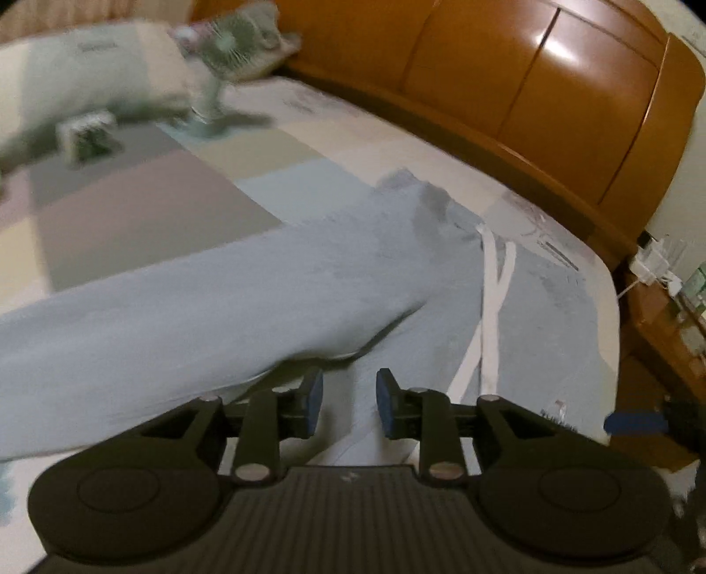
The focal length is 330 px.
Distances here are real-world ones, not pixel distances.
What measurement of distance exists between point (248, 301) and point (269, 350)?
4.2 centimetres

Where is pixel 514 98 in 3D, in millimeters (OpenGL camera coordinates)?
(346, 416, -531)

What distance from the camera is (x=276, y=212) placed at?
0.347m

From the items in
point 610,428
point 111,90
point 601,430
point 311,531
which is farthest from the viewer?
point 111,90

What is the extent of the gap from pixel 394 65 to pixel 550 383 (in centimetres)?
74.6

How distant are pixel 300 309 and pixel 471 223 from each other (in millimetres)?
282

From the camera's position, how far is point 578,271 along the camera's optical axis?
1.489 feet

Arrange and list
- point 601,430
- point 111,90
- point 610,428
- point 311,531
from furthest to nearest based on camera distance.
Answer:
point 111,90 → point 601,430 → point 610,428 → point 311,531

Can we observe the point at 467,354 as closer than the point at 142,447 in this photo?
No

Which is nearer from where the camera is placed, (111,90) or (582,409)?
(582,409)

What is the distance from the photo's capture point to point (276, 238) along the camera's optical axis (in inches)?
10.37

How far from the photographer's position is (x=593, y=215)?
52.2 cm

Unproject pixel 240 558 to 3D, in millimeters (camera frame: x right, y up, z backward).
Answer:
(-17, -41, -38)

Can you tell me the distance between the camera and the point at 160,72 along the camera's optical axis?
0.404 meters

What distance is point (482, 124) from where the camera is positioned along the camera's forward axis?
59.9cm

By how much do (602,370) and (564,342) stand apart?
8.3 centimetres

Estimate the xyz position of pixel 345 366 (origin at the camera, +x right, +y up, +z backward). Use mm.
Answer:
(-2, -48, -229)

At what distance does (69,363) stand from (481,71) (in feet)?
2.647

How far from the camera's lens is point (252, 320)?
0.677 feet

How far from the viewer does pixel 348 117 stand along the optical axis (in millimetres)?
652

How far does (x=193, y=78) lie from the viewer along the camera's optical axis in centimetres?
46.6

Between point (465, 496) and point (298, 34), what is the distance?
107.0 cm

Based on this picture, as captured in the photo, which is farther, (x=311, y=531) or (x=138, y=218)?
(x=138, y=218)
